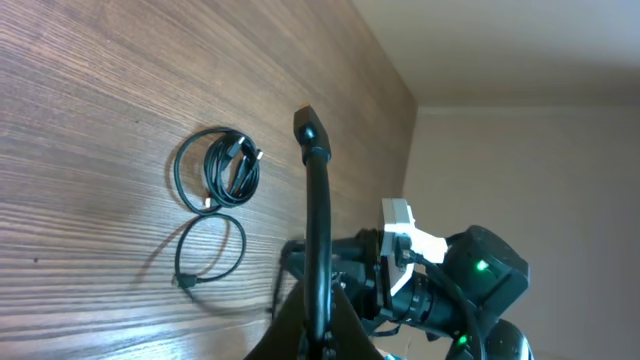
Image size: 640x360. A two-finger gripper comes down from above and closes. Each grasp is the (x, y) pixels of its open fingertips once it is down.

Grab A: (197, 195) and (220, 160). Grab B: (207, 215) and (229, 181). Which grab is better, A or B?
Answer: B

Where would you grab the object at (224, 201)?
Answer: [[225, 213], [228, 186]]

